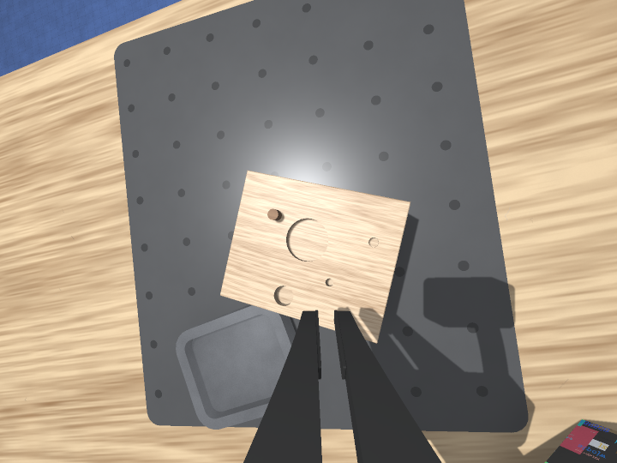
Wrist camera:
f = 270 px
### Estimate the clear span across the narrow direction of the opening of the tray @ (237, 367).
0.07 m

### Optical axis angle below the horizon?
78°

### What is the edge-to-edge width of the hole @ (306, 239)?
0.03 m

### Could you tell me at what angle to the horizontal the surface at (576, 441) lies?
90°

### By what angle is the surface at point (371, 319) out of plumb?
90°

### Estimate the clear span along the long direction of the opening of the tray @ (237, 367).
0.08 m

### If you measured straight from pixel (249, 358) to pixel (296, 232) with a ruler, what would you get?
0.12 m

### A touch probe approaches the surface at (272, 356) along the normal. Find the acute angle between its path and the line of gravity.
0°

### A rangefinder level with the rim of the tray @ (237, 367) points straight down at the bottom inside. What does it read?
0.01 m

